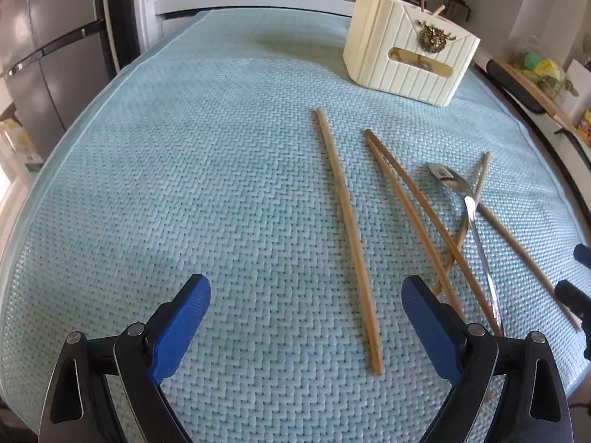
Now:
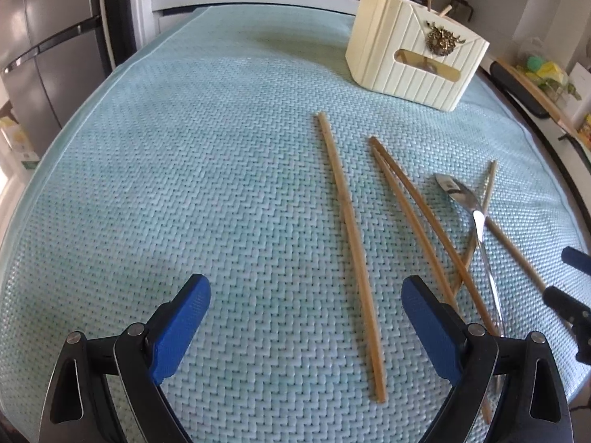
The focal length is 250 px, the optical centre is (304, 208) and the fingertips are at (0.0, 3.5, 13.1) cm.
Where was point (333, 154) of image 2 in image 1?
[330, 145]
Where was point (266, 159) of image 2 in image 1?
[267, 149]
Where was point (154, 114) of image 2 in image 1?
[162, 110]
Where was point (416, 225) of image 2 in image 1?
[408, 208]
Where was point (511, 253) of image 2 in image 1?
[505, 238]
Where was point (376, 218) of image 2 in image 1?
[370, 201]
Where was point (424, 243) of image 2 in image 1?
[416, 225]
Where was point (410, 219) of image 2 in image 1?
[403, 203]
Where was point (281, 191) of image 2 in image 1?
[281, 177]
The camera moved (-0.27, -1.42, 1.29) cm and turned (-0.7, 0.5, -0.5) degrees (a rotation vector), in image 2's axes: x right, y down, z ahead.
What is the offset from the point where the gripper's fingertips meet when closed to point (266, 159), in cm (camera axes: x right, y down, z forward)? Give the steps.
Match in image 1: (267, 149)
Lens distortion: small
Corrected for the turn = (267, 149) rotated by (0.7, -0.5, 0.5) degrees = (265, 145)
Disparity in y = 145 - 159 = -14 px
Pixels from centre = 145 - 208 = -63 px
Depth = (focal length · move down - pixels from centre · move ahead) / disparity = (250 · (-1.42) - (-63) · 1.29) / (-14) = (-355 - (-81.27)) / (-14) = -273.73 / (-14) = 19.6 cm
Right of the camera = (x - centre x) · depth / focal length = (266 - 304) · 19.6 / 250 = -3.0 cm
Down from the camera = (y - centre y) · depth / focal length = (159 - 208) · 19.6 / 250 = -3.8 cm
Offset = (right, down, depth) - fingertips = (-3.0, -3.8, 19.6) - (0.0, 3.5, 13.1) = (-3.0, -7.3, 6.5) cm
Between the fingers? no
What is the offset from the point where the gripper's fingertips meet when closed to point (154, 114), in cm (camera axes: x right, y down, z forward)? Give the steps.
Match in image 1: (162, 110)
Lens distortion: too large to triangulate
Estimated depth ≈ 20.5 cm
Right of the camera ≈ -15.0 cm
Down from the camera ≈ -9.4 cm
Offset = (right, down, depth) - fingertips = (-15.0, -9.4, 20.5) - (0.0, 3.5, 13.1) = (-15.0, -12.9, 7.4) cm
Between the fingers? no
